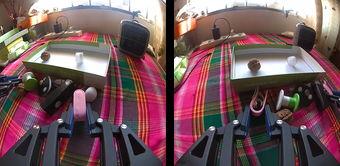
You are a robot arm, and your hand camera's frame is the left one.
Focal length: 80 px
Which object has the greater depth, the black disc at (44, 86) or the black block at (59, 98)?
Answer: black disc
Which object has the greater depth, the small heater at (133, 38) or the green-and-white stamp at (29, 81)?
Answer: small heater
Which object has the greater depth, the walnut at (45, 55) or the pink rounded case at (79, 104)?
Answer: walnut
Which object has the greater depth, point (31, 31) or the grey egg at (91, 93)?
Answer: point (31, 31)
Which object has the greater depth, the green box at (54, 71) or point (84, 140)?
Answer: green box at (54, 71)
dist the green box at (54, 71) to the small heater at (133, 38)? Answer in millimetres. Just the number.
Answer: 266
